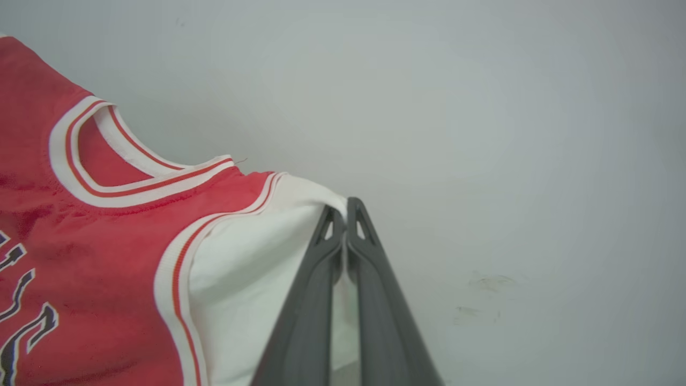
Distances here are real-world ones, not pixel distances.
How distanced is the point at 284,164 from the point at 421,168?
0.825 ft

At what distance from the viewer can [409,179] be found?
0.446 meters

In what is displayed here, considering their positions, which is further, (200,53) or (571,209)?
(200,53)

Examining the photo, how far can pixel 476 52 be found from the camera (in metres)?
0.333

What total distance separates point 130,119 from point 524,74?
74.6 cm

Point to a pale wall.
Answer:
(509,107)

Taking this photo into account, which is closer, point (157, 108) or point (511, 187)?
point (511, 187)

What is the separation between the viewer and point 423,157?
0.423 metres

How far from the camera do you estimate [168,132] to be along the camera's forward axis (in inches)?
22.05

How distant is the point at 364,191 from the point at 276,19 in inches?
12.20

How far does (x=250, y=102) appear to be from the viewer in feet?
1.549

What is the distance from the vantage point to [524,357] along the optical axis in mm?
535

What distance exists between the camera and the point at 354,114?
0.426m

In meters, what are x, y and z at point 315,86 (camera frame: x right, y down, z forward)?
(-0.042, -0.167, 0.425)

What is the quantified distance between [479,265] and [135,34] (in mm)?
778

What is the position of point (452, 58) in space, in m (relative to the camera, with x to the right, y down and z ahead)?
(0.149, -0.176, 0.348)

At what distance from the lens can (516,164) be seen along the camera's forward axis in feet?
1.219
